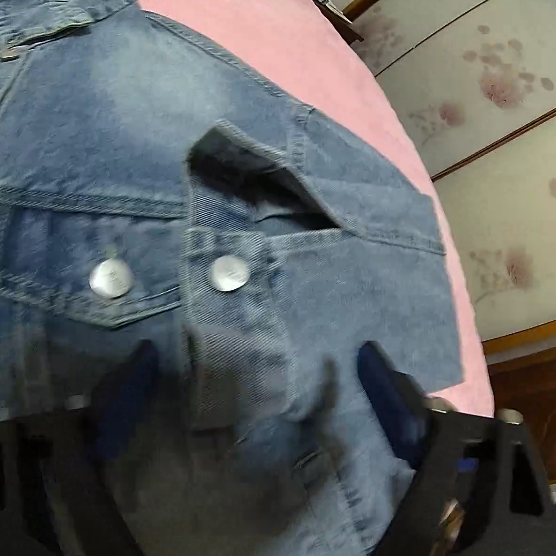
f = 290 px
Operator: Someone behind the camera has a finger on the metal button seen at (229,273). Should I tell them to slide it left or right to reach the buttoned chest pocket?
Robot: left
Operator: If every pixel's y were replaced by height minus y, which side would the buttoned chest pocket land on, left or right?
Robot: left
